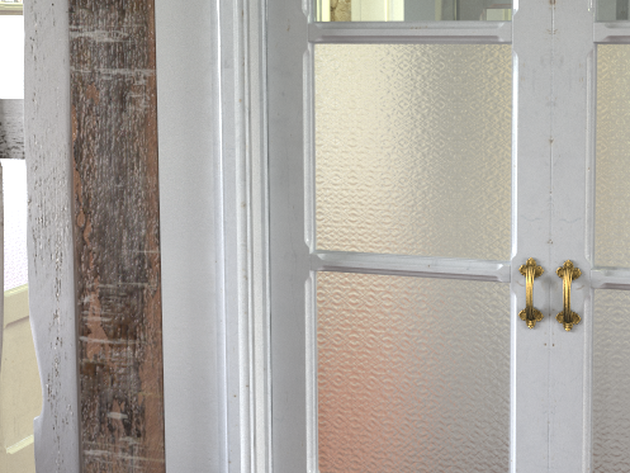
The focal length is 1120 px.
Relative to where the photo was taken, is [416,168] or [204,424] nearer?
[416,168]

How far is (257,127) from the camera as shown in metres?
2.03

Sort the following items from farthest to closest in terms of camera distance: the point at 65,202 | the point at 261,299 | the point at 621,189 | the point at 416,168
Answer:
the point at 65,202 > the point at 261,299 > the point at 416,168 > the point at 621,189

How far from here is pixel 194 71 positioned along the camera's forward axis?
6.64ft

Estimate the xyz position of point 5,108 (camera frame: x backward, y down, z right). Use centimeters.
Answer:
(-226, -25, -60)

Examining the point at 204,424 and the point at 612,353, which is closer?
the point at 612,353

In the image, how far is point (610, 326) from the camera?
1878 millimetres

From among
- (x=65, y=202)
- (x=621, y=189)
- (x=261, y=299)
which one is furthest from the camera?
(x=65, y=202)

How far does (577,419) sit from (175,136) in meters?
0.87

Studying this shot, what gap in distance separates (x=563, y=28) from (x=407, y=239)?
46 centimetres

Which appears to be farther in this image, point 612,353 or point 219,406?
point 219,406

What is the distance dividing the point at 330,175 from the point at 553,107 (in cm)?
43

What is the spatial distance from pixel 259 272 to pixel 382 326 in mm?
244

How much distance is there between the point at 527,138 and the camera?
186 centimetres

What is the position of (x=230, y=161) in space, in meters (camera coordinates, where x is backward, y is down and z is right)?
(-2.00, -0.13, -0.15)

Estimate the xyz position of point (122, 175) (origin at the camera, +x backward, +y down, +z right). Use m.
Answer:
(-2.12, -0.11, -0.35)

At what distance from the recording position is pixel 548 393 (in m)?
1.92

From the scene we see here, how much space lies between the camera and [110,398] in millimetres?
2209

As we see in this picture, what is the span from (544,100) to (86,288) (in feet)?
3.07

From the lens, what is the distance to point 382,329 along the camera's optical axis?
6.69ft

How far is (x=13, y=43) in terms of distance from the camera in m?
3.53

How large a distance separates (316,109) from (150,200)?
354mm

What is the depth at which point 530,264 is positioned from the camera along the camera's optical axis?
1.89m
